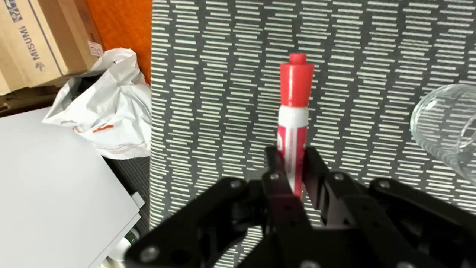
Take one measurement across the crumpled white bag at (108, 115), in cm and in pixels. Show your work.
Actual span ≈ 28.6 cm
Opposite edges: (92, 144), (137, 64)
Apparent span = √((137 − 92)² + (144 − 64)²) = 92 px
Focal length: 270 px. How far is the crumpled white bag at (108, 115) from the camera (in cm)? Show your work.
Distance = focal length × actual span / apparent span = 270 × 28.6 / 92 = 83.9 cm
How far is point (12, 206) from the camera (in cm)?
62.8
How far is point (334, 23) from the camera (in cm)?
28.6
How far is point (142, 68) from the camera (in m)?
0.888
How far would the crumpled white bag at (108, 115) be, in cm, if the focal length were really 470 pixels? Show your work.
Distance = focal length × actual span / apparent span = 470 × 28.6 / 92 = 146.1 cm
